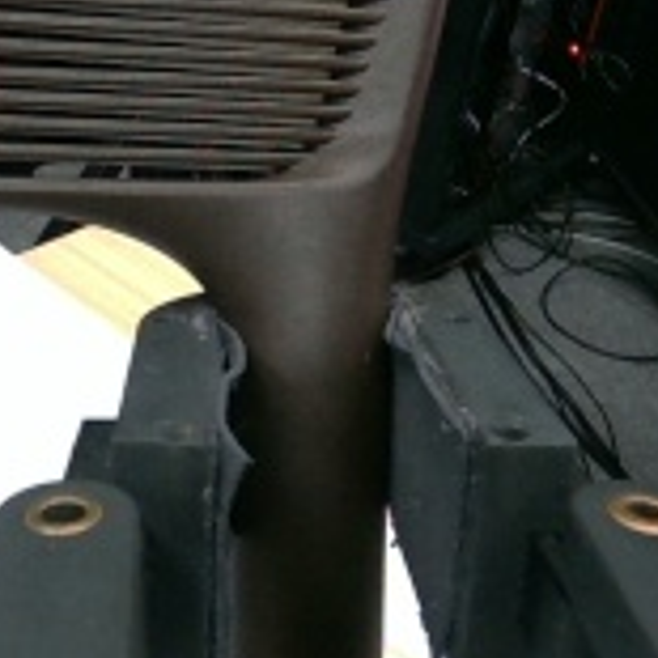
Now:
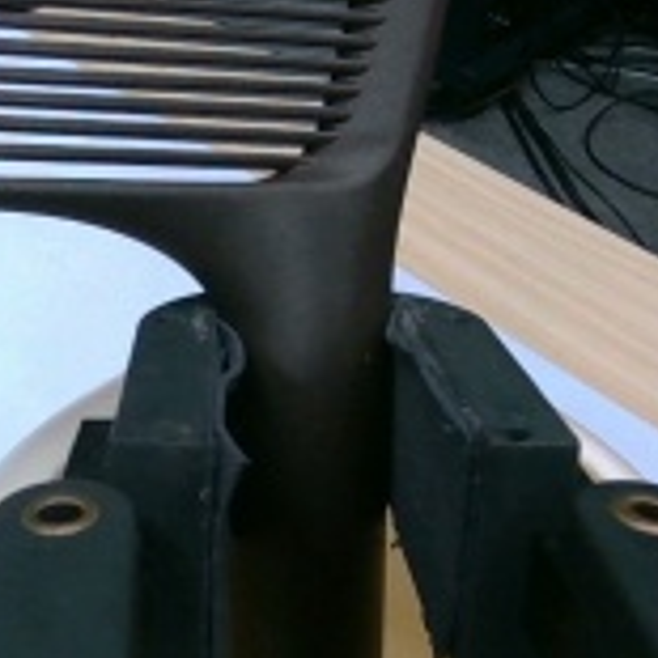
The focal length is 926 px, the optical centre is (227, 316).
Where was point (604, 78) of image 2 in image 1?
[558, 242]
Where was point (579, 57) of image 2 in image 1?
[534, 222]
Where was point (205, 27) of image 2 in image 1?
moved
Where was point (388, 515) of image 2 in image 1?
on the gripper
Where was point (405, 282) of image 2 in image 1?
hidden
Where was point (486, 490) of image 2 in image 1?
on the gripper
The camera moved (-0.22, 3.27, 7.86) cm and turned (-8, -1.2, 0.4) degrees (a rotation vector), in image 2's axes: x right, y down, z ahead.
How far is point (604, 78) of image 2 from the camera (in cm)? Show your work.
Match in image 1: (558, 242)
Lens distortion: small
Corrected for the turn = (558, 242) rotated by (8, 1.2, -0.4) degrees = (586, 106)
Disparity in y = 106 − 78 = 28 px
Pixels from centre = 106 − 316 = -210 px
Depth = (focal length × move down − pixels from centre × move ahead) / disparity = (926 × 3.27 − (-210) × 7.86) / 28 = (3028.02 − (-1650.6)) / 28 = 4678.62 / 28 = 167.1 cm
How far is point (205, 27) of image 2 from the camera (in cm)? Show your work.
Match in image 1: it moved, so can't triangulate
Depth by eye ≈ 8.6 cm
